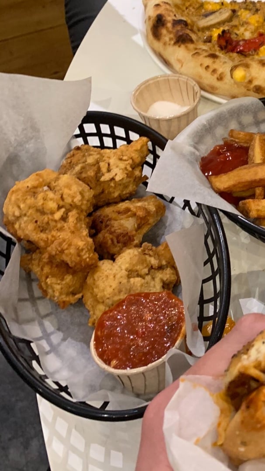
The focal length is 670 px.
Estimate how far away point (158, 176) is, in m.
0.499
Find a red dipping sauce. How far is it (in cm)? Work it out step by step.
Position in the image: (139, 329)
Edge pixels: (96, 354), (182, 303)
Size in the image = sqrt((182 - 96)^2 + (354 - 303)^2) = 100 px
Real size ≈ 6.9 cm
Distance = focal length * real size / size in the image = 670 * 6.9 / 100 = 46.2 cm
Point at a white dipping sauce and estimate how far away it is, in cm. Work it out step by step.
Position in the image: (165, 109)
Edge pixels: (146, 111), (189, 107)
Size in the image = sqrt((189 - 146)^2 + (111 - 107)^2) = 43 px
Real size ≈ 3.9 cm
Distance = focal length * real size / size in the image = 670 * 3.9 / 43 = 60.8 cm
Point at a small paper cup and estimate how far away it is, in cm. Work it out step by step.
Position in the image: (142, 374)
Edge pixels: (102, 369), (164, 371)
Size in the image = sqrt((164 - 102)^2 + (371 - 369)^2) = 62 px
Real size ≈ 4.2 cm
Distance = focal length * real size / size in the image = 670 * 4.2 / 62 = 45.4 cm
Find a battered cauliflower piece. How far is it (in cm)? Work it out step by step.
Position in the image: (52, 216)
Edge pixels: (20, 182), (95, 264)
Size in the image = sqrt((95 - 20)^2 + (264 - 182)^2) = 111 px
Real size ≈ 8.6 cm
Distance = focal length * real size / size in the image = 670 * 8.6 / 111 = 51.9 cm
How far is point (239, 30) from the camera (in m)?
0.713
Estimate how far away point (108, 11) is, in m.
0.787
